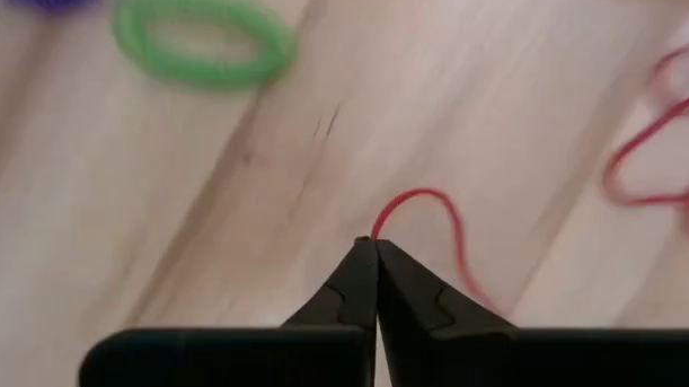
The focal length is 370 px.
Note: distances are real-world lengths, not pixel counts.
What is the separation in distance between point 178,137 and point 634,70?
7.55 inches

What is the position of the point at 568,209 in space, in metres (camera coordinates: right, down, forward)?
(0.096, 0.007, 0.156)

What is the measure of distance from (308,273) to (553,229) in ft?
0.347

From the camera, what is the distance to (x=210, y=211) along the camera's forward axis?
0.468 feet

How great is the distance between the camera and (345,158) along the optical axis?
14.7 centimetres

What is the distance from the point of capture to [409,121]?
0.148m

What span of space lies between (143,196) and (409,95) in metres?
0.112

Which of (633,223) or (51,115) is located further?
(633,223)

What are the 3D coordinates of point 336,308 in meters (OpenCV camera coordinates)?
(-0.001, 0.021, 0.065)

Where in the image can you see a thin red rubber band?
[424,192]

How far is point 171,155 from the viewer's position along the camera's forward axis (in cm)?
14.0

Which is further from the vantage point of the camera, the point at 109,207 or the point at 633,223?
the point at 633,223

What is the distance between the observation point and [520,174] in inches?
6.05

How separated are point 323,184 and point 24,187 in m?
0.113

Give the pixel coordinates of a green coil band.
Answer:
(205,40)

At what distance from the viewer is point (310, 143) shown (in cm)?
14.5

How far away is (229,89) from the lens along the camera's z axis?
0.459ft

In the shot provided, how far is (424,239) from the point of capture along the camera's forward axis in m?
0.151
